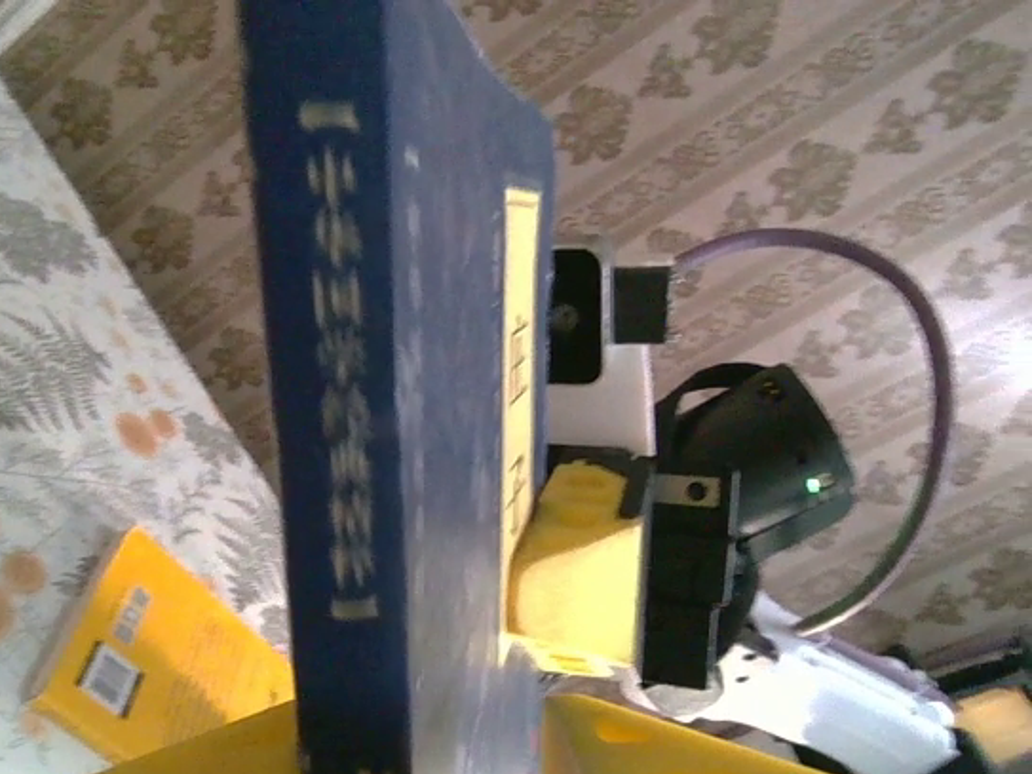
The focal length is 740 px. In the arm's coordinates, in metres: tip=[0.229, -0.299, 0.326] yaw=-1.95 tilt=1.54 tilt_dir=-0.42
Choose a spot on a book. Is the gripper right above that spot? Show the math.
Book: pixel (151, 664)
Spot straight below the gripper: below the picture
Error right in the picture: about 0.110 m
Error up in the picture: about 0.277 m
Picture right, in the arm's axes = (cos(yaw), sin(yaw)) = (cos(-1.95), sin(-1.95)) = (-0.370, -0.929)
Picture up, in the arm's axes = (-sin(yaw), cos(yaw)) = (0.929, -0.370)
Move = error right * picture right + error up * picture up = 0.110 * (-0.370, -0.929) + 0.277 * (0.929, -0.370) = (0.217, -0.205) m
Goal = tip + move = (0.229, -0.299) + (0.217, -0.205) = (0.446, -0.504) m
Length of the move = sqrt(0.217^2 + (-0.205)^2) = 0.299 m
Lined up (within 0.02 m)? 0.299 >= 0.02, so no
